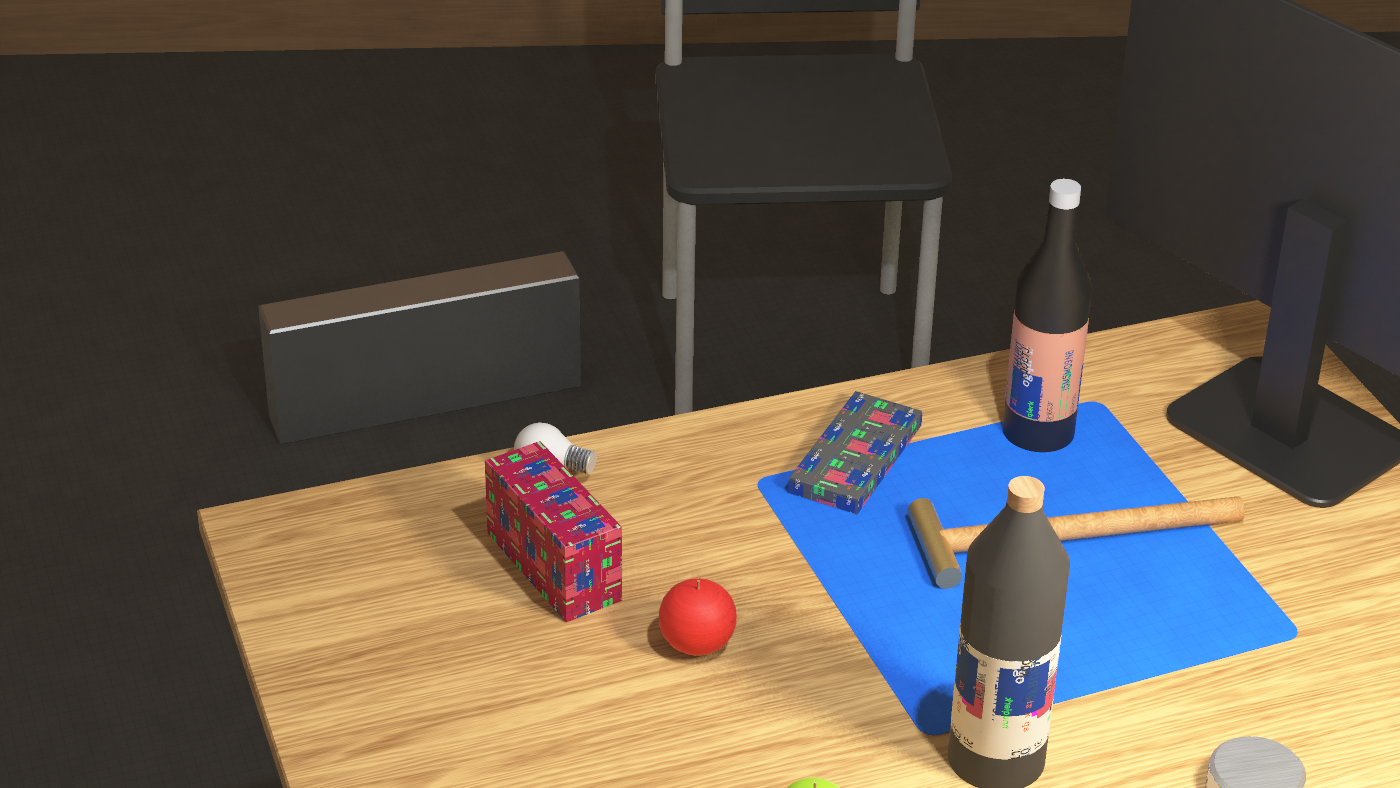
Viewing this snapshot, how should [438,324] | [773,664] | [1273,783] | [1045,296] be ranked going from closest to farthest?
[1273,783] → [773,664] → [1045,296] → [438,324]

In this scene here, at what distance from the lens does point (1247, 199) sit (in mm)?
2753

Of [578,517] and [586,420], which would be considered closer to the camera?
[578,517]

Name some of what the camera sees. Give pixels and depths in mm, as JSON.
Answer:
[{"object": "box", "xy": [554, 531], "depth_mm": 2544}, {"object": "hammer", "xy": [1066, 527], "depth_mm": 2675}]

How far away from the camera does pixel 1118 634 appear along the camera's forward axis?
2579 millimetres

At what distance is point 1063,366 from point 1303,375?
0.246 metres

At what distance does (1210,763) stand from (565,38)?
3.249 metres

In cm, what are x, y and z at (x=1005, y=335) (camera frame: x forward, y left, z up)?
(459.9, -52.1, 10.0)

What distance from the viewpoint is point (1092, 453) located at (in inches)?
110.60

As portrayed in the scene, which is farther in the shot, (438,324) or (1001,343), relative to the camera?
(1001,343)

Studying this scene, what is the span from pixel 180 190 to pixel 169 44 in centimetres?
52.6

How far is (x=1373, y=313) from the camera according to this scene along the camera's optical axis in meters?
2.684

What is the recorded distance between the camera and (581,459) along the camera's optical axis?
107.56 inches

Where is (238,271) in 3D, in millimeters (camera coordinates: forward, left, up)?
(4719, 808, 214)

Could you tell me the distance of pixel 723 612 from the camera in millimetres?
2512

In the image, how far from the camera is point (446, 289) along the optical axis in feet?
14.066

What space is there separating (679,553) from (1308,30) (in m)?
0.795

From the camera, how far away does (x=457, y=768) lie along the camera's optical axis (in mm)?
2418
